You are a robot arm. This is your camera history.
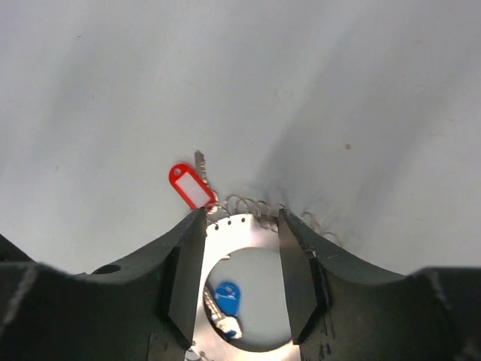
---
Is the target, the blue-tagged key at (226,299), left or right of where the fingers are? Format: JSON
{"estimate": "left"}
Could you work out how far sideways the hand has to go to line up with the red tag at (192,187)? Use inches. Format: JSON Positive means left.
{"left_in": 1.7}
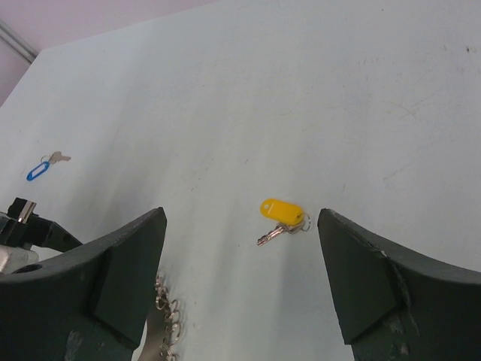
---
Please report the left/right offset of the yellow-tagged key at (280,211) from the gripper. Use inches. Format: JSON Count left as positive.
{"left_in": -1.6}
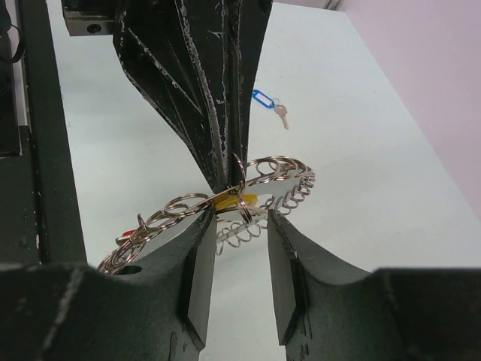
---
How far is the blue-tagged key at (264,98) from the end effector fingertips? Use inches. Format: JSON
{"estimate_in": 16.7}
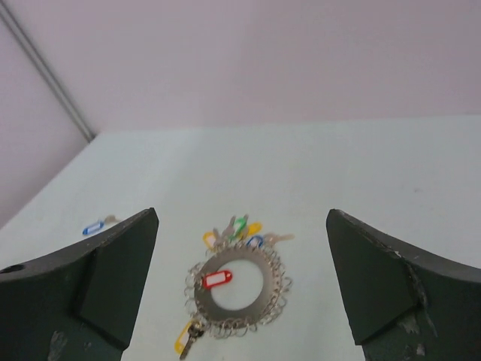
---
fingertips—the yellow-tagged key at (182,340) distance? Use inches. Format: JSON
{"estimate_in": 13.7}
